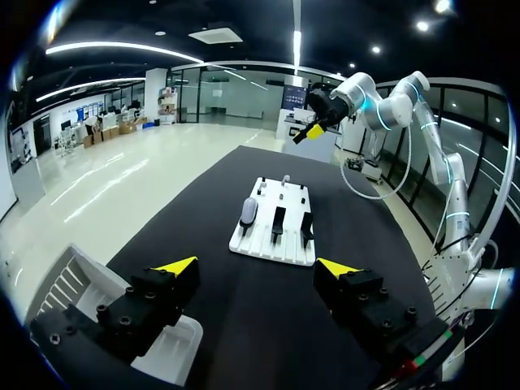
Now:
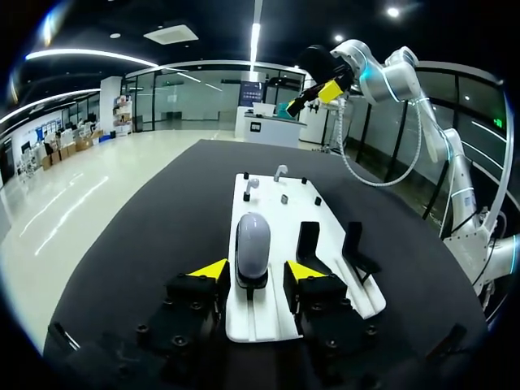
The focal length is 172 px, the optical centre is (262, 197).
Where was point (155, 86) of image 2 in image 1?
[201, 80]
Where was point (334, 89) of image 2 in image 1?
[317, 130]
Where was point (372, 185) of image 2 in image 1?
[363, 197]
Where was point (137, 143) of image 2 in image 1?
[180, 133]
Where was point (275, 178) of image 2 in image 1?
[281, 183]
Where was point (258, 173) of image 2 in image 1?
[272, 178]
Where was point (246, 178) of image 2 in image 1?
[263, 181]
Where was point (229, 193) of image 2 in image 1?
[249, 190]
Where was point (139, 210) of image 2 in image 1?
[194, 191]
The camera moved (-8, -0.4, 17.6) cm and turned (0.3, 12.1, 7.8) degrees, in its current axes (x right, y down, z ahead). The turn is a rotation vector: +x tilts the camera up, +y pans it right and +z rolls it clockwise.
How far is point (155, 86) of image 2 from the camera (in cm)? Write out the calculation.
Same point in image 1: (201, 80)
Lens distortion: too large to triangulate
Estimated depth ≈ 365.3 cm
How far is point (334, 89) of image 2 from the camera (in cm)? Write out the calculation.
Same point in image 1: (317, 130)
Lens distortion: too large to triangulate
Estimated depth ≈ 20.5 cm
